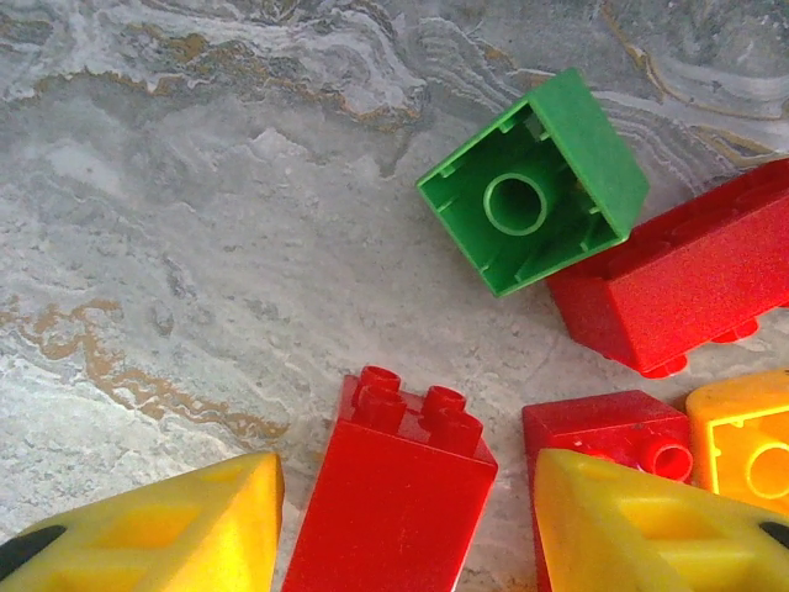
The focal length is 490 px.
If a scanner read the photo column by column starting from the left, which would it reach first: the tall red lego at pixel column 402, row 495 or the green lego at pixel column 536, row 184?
the tall red lego
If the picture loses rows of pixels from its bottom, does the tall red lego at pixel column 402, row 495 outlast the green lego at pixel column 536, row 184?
no
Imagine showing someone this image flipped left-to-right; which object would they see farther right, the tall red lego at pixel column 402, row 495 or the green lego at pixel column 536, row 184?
the tall red lego
